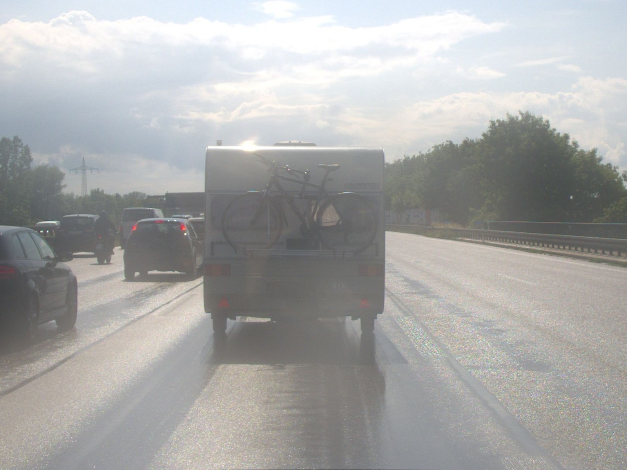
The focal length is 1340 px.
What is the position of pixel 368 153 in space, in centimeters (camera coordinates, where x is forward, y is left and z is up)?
(1581, -65, 95)

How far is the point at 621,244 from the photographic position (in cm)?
4852

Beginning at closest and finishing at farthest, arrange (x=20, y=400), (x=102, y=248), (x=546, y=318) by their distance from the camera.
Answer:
(x=20, y=400), (x=546, y=318), (x=102, y=248)

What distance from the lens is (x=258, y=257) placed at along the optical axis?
1514cm

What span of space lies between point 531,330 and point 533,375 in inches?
194

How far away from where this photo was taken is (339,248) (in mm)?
15147

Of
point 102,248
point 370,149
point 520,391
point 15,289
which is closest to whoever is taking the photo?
point 520,391

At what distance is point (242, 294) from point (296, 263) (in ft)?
2.37

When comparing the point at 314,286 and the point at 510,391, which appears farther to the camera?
the point at 314,286

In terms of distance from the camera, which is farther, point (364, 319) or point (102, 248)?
point (102, 248)

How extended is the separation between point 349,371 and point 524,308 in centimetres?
686

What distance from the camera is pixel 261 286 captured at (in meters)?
15.5

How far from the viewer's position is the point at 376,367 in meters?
15.7

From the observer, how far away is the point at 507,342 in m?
16.0

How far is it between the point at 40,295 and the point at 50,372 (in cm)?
261

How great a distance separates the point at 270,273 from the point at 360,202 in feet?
4.38

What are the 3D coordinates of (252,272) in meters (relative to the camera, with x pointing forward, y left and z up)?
(15.51, 0.70, -0.43)

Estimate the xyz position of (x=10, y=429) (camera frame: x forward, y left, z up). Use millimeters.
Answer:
(9553, 2153, -1372)

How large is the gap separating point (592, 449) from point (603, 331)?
914cm

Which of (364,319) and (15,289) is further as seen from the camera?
(364,319)

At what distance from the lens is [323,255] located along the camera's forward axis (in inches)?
594

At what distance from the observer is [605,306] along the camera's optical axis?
74.2 feet

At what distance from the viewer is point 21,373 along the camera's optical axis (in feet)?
42.1
